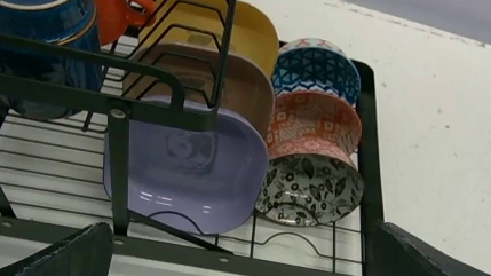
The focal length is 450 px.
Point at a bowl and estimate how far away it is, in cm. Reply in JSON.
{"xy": [313, 63], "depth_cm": 48.7}
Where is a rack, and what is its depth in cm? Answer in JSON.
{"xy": [22, 178], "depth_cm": 44.8}
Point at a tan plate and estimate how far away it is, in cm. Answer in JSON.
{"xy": [248, 96], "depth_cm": 43.0}
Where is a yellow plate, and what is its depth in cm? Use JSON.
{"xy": [253, 39], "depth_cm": 46.8}
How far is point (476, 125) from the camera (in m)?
0.65
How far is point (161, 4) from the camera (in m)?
0.42
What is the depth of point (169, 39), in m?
0.47
